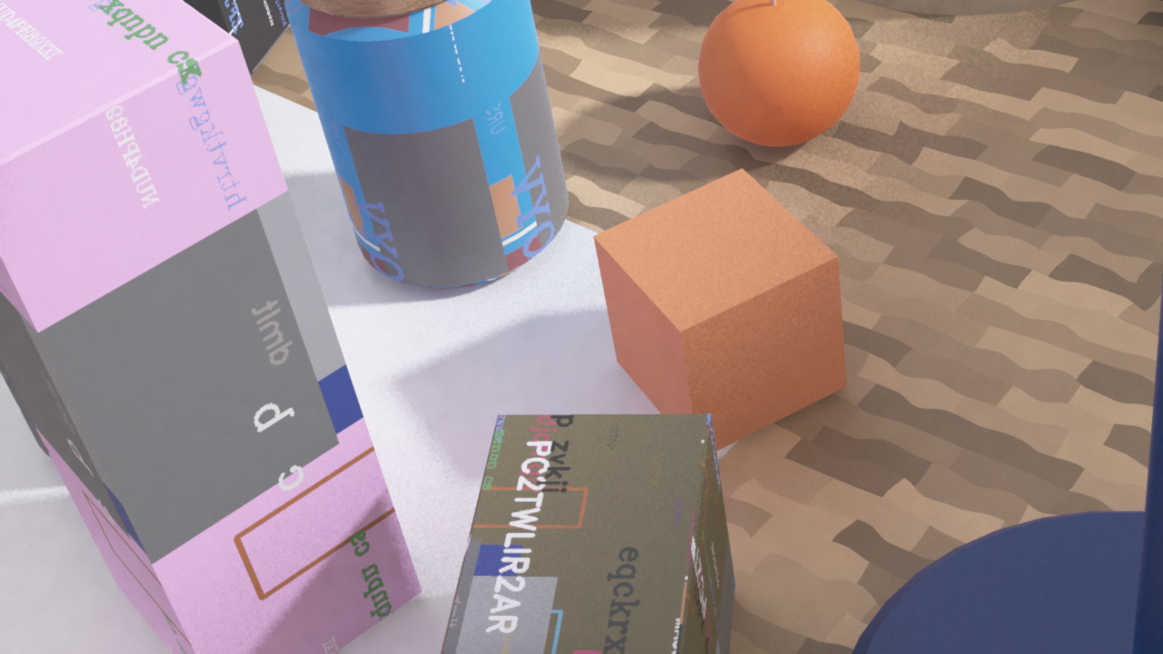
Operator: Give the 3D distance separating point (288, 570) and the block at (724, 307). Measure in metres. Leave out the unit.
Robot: 0.147
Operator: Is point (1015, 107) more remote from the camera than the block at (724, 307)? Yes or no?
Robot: yes
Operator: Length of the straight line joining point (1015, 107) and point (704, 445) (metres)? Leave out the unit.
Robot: 0.270
